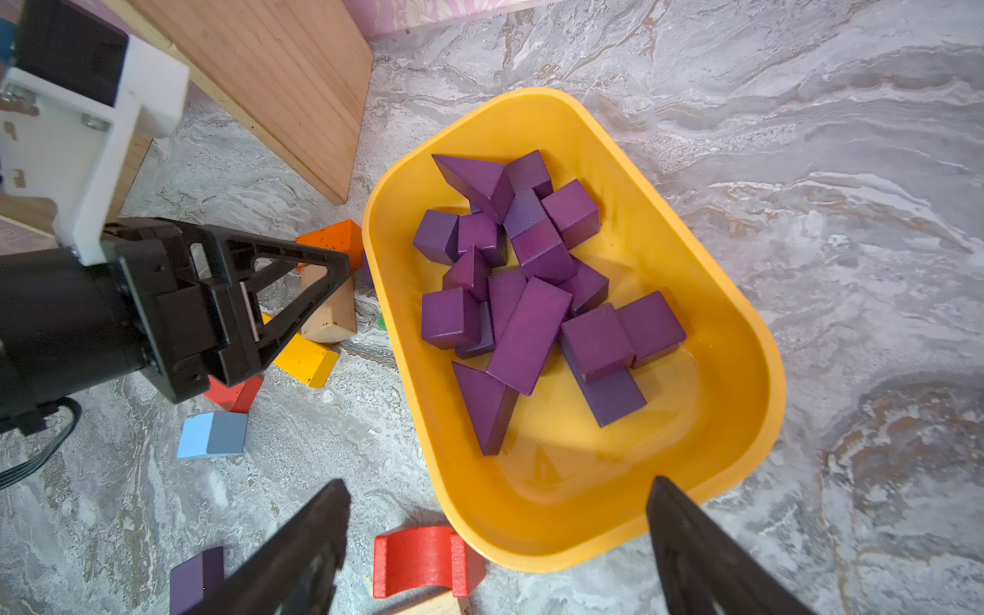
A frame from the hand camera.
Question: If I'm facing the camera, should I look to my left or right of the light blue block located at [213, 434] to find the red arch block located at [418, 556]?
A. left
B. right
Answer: A

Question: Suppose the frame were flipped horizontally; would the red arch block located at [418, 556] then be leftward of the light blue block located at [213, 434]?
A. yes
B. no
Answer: A

